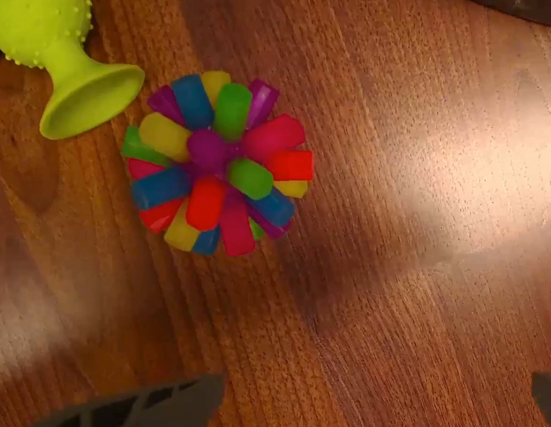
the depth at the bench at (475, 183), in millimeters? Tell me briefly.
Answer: Somewhere near 208 millimeters.
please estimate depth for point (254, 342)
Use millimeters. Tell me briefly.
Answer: 238 millimeters from the camera.
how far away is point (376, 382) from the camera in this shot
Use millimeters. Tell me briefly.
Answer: Looks like 229 millimeters.
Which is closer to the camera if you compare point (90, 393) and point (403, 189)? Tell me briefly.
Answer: It's point (403, 189).
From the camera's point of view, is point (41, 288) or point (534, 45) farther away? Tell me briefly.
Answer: I think point (41, 288).
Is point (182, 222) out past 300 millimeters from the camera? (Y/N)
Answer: N
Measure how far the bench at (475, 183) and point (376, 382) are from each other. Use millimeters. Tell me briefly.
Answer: It comes to 116 millimeters.
